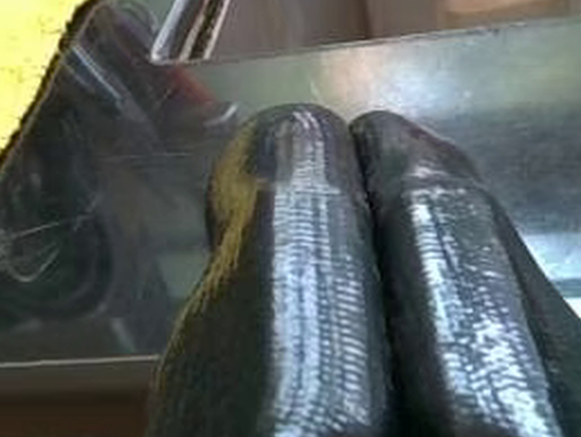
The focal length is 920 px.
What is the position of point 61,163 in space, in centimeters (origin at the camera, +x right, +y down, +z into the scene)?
(-4.2, -1.0, 17.1)

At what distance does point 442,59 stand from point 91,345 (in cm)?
8.7

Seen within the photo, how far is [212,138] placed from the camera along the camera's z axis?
0.169 metres

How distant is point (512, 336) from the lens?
0.063 meters

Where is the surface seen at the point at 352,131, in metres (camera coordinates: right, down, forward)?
(0.007, -0.010, 0.106)

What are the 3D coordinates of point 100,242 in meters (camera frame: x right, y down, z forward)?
(-0.031, 0.004, 0.150)

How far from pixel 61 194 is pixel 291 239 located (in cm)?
10.3

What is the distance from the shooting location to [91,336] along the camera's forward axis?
13.3 cm

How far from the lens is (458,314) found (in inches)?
2.53

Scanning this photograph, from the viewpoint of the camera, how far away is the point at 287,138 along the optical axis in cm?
8.5

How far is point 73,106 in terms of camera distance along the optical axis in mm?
188

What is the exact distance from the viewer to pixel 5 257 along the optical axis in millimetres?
151

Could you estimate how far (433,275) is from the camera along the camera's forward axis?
6.7cm

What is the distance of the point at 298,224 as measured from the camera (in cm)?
6.9

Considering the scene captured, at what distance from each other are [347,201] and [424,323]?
15mm
